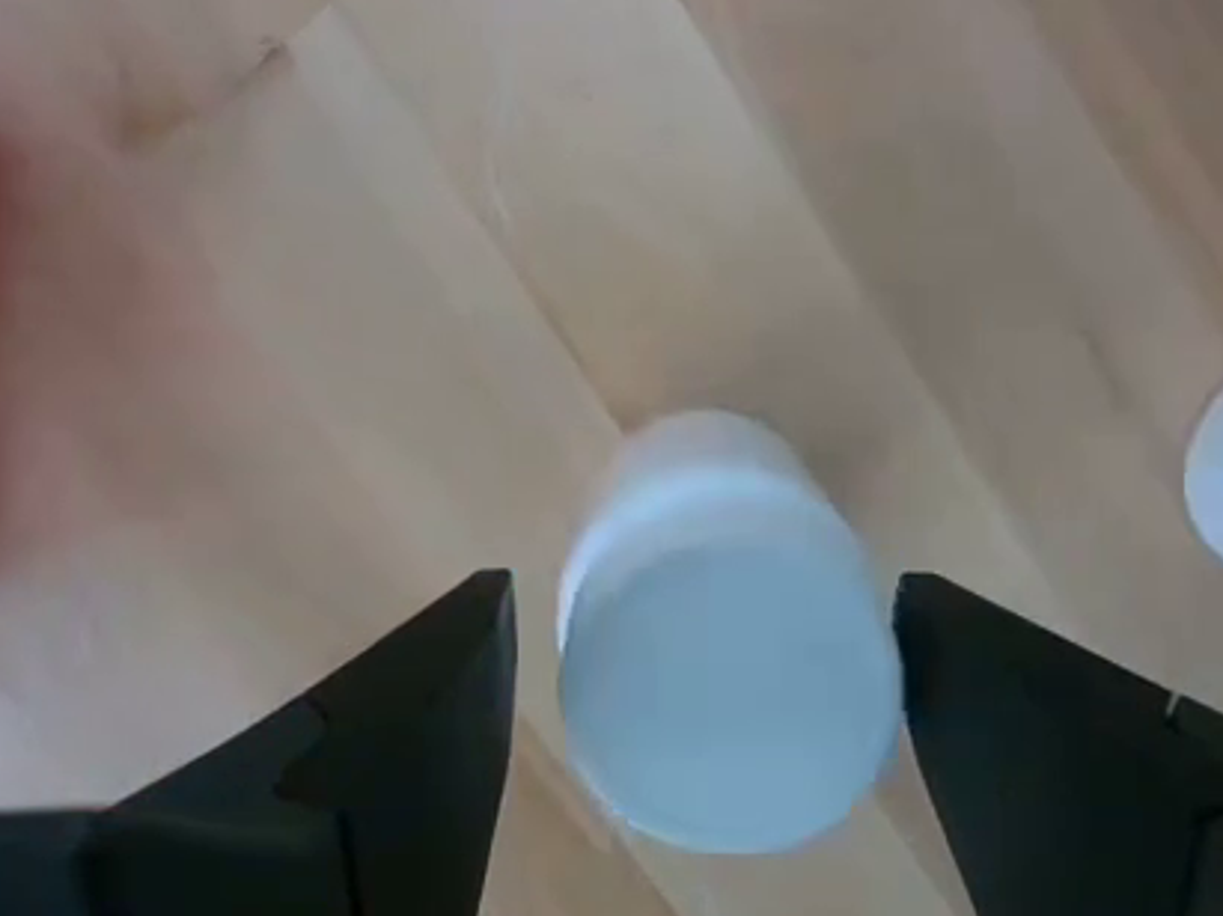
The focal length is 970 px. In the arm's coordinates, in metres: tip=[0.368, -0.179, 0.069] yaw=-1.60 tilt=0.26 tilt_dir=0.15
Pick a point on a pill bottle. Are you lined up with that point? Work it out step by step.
Pill bottle: pixel (724, 634)
Spot straight below the gripper: (710, 613)
Error right in the image ≈ 0.001 m
Error up in the image ≈ 0.001 m
Image right, in the arm's axes = (cos(yaw), sin(yaw)) = (cos(-1.60), sin(-1.60)) = (-0.029, -1.000)
Image up, in the arm's axes = (-sin(yaw), cos(yaw)) = (1.000, -0.029)
Move = error right × image right + error up × image up = 0.001 × (-0.029, -1.000) + 0.001 × (1.000, -0.029) = (0.001, -0.001) m
Target = tip + move = (0.368, -0.179) + (0.001, -0.001) = (0.369, -0.180) m
Length of the move = √(0.001² + (-0.001)²) = 0.001 m
Lined up (within 0.02 m)? 0.001 < 0.02, so yes
